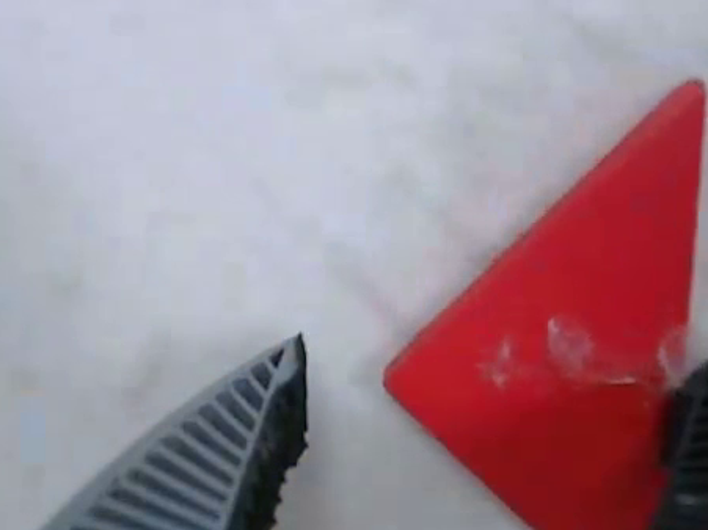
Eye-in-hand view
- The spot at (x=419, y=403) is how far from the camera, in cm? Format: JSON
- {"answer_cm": 11.9}
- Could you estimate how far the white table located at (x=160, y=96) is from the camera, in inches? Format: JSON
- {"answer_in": 4.6}
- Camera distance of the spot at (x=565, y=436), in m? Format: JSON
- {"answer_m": 0.119}
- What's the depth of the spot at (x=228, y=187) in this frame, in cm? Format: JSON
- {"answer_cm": 12.0}
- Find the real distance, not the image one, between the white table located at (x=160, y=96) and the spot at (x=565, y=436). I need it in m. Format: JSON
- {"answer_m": 0.088}
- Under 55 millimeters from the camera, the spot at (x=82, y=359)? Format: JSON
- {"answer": false}
